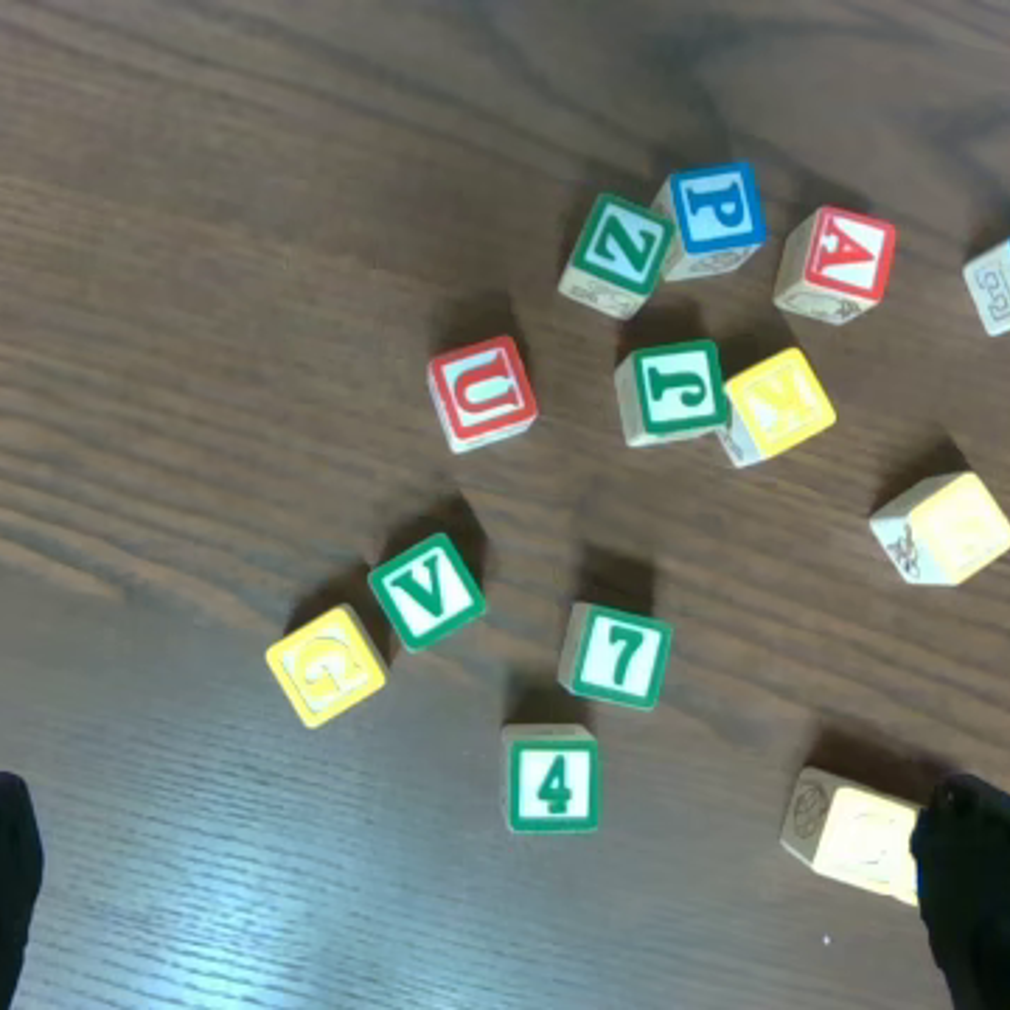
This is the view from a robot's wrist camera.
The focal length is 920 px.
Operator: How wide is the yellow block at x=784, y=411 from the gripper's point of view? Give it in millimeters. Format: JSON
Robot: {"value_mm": 31}
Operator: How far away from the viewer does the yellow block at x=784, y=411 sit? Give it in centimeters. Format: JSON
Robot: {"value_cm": 31.3}
